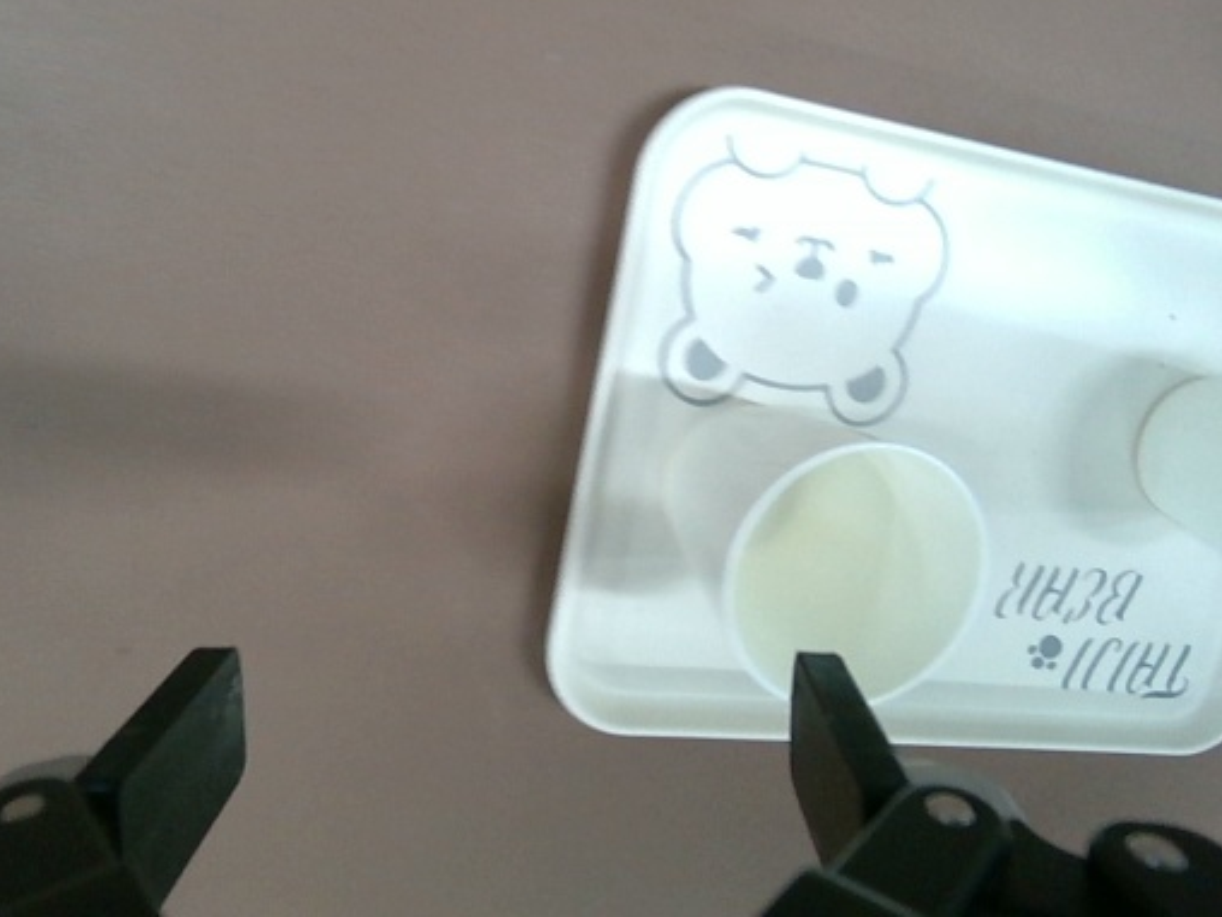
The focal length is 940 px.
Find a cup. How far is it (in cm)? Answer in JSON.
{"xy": [833, 542], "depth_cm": 33.4}
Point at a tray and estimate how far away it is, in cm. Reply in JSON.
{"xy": [1030, 297], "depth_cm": 33.5}
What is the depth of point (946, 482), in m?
0.29
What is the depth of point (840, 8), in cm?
30.3
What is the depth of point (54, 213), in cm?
26.2
